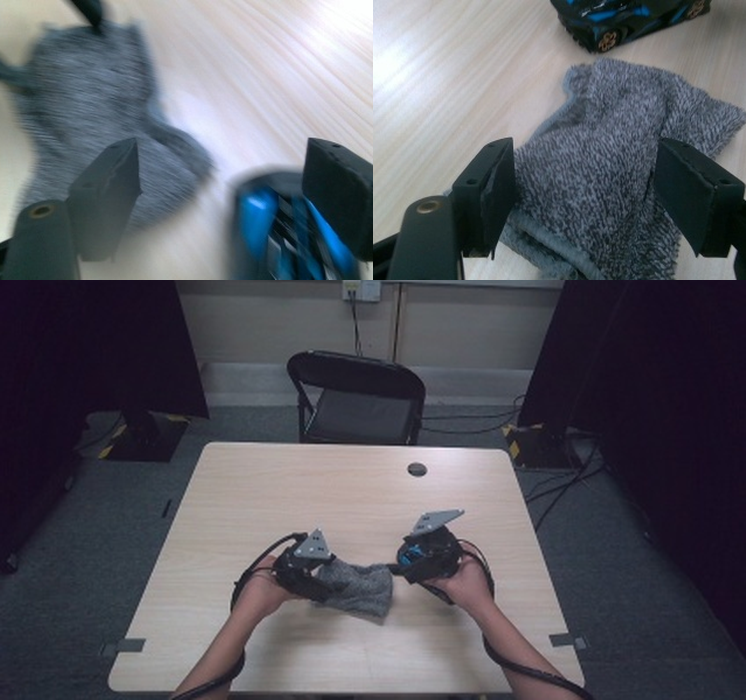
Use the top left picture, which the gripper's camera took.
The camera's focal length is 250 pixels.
> Find the distance between the blurred black-and-blue toy car @ (278,240) and the camera. Use cm.
11.9cm.
> Checking: how far is the point at (336,126) from my camera right now (cm)?
18.0cm.
> Is the point at (308,217) nearer the camera than the point at (160,161), or is it the reverse?
The point at (308,217).
> From where this photo was taken, how far away is the point at (267,119) (cm)?
18.8cm.
> Tell me the distance from the viewpoint to the point at (240,179). Use cm.
16.8cm.
> From the camera, how far is the point at (293,134) (cm)?
18.0cm.
> How far is the point at (350,127) from where the picture was taken (cm)?
17.9cm.
